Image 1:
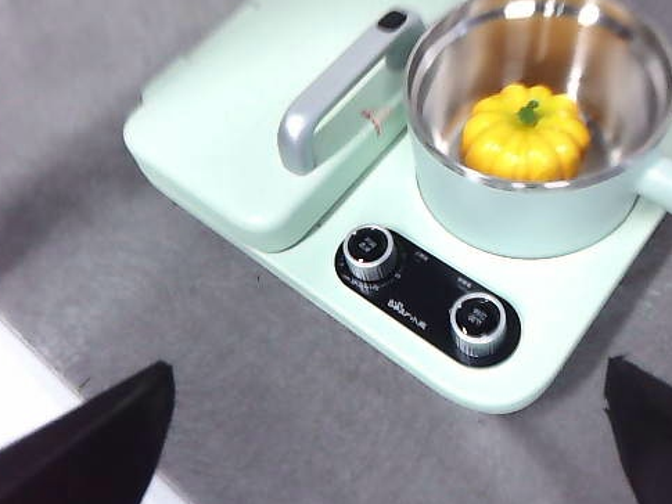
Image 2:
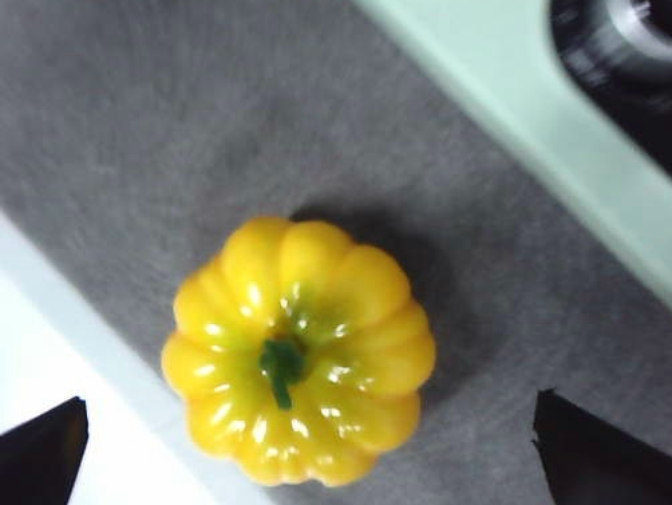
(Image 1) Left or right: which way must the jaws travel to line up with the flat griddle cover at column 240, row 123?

Left.

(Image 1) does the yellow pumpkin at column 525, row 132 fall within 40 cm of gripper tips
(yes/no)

Yes.

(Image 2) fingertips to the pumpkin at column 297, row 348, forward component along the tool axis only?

~4.5 cm.

